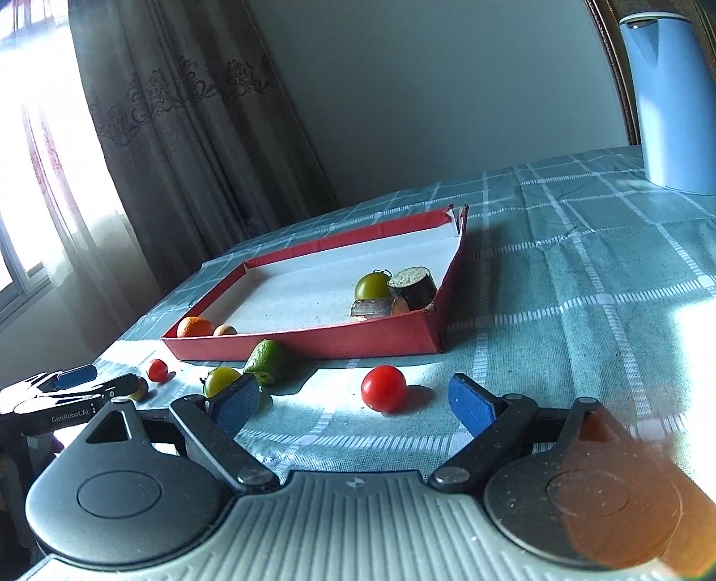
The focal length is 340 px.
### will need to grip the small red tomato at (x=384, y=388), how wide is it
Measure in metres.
Roughly 0.025 m.

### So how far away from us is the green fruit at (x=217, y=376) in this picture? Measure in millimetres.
Roughly 231 mm.

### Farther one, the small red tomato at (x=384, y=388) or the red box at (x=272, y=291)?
The red box.

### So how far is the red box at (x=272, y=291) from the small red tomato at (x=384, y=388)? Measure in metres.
Roughly 0.275 m.

